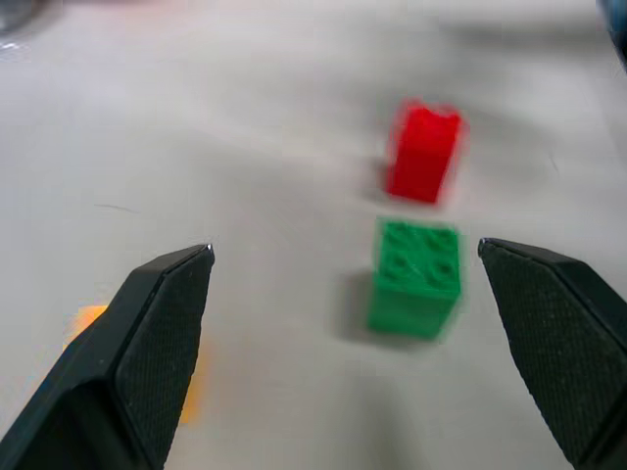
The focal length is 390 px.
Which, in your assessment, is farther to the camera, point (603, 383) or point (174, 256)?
point (174, 256)

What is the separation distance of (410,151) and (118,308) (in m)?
0.146

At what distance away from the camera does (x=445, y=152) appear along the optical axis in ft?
0.572

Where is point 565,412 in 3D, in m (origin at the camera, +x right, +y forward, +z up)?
(0.046, 0.069, -0.032)

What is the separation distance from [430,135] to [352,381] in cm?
11.3

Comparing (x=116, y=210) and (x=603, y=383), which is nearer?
(x=603, y=383)

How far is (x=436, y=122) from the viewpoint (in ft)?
0.591

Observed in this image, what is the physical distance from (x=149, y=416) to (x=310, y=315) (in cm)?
9.7

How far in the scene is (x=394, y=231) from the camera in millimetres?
143

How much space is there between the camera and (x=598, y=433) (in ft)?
0.203

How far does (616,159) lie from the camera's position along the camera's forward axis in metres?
0.221

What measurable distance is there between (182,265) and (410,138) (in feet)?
0.425

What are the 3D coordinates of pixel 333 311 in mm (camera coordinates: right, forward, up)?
(8, 159, -31)

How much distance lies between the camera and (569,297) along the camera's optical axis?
68 millimetres

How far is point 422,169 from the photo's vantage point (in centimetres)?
18.3

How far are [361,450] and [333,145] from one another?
0.511 ft

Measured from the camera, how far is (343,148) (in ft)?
0.722

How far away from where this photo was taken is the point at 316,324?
15.5 centimetres

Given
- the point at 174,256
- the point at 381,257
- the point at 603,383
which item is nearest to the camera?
the point at 603,383

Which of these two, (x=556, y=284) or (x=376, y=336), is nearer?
(x=556, y=284)

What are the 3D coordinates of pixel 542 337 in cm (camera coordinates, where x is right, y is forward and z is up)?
(4.5, 7.5, -2.0)

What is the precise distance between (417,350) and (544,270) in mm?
83

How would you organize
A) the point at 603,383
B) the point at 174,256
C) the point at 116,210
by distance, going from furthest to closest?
the point at 116,210 → the point at 174,256 → the point at 603,383
